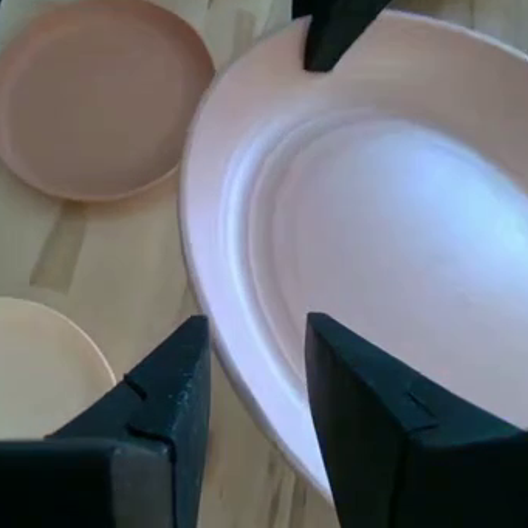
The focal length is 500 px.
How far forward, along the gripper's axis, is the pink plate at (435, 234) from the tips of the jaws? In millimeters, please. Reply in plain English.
The axial distance from the jaws to the pink plate at (435, 234) is 78 mm.

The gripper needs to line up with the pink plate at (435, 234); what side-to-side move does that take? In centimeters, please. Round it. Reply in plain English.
Measured sideways from the fingers, the position of the pink plate at (435, 234) is 7 cm right.

